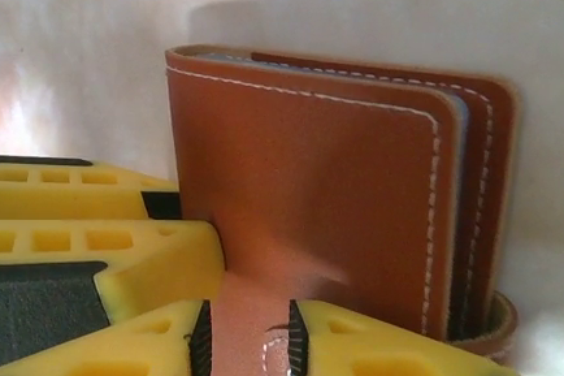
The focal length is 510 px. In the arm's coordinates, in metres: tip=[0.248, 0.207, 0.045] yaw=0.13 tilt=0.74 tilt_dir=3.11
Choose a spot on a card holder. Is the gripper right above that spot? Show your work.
Card holder: at (350, 181)
Going straight down, the gripper lands at: (307, 282)
Offset right in the picture ≈ 0.008 m
Offset up in the picture ≈ 0.026 m
Picture right, in the arm's axes = (cos(yaw), sin(yaw)) = (cos(0.13), sin(0.13)) = (0.992, 0.130)
Picture up, in the arm's axes = (-sin(yaw), cos(yaw)) = (-0.130, 0.992)
Move = offset right × picture right + offset up × picture up = 0.008 × (0.992, 0.130) + 0.026 × (-0.130, 0.992) = (0.005, 0.027) m
Target = tip + move = (0.248, 0.207) + (0.005, 0.027) = (0.253, 0.234) m
Length of the move = √(0.005² + 0.027²) = 0.027 m
Lined up (within 0.02 m)? 0.027 ≥ 0.02, so no
